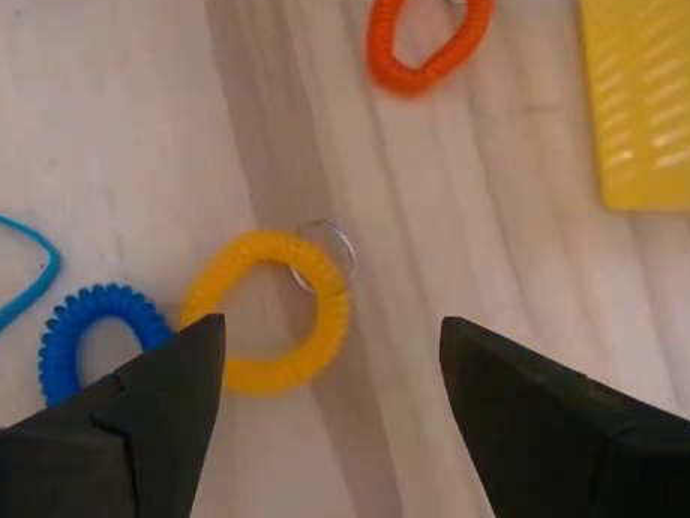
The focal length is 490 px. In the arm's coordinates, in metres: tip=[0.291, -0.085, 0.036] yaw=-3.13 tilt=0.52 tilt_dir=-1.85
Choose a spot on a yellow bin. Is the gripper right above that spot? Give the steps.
Yellow bin: at (681, 32)
Where the gripper would land: (303, 328)
Offset right in the image ≈ 0.105 m
Offset up in the image ≈ 0.087 m
Image right, in the arm's axes = (cos(yaw), sin(yaw)) = (cos(-3.13), sin(-3.13)) = (-1.000, -0.012)
Image up, in the arm's axes = (-sin(yaw), cos(yaw)) = (0.012, -1.000)
Move = offset right · image right + offset up · image up = 0.105 · (-1.000, -0.012) + 0.087 · (0.012, -1.000) = (-0.104, -0.088) m
Goal = tip + move = (0.291, -0.085) + (-0.104, -0.088) = (0.187, -0.173) m
Length of the move = √((-0.104)² + (-0.088)²) = 0.136 m
Lined up (within 0.02 m)? 0.136 ≥ 0.02, so no
